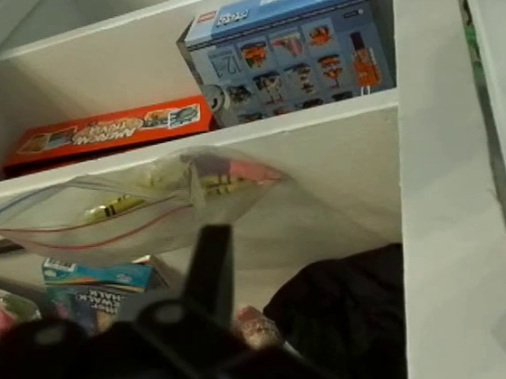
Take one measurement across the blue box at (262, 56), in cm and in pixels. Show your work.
Real size ≈ 19.6 cm
Opposite edges: (195, 75), (378, 25)
Size in pixels = √((378 − 195)² + (75 − 25)²) = 190 px
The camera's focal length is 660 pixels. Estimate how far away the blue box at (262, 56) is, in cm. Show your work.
Distance from the camera = focal length × real size / size in pixels = 660 × 19.6 / 190 = 68.1 cm
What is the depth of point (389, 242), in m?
0.52
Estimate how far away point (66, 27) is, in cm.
101.4
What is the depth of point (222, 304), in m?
0.13
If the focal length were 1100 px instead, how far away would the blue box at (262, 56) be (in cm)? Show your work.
Distance from the camera = focal length × real size / size in pixels = 1100 × 19.6 / 190 = 113.5 cm
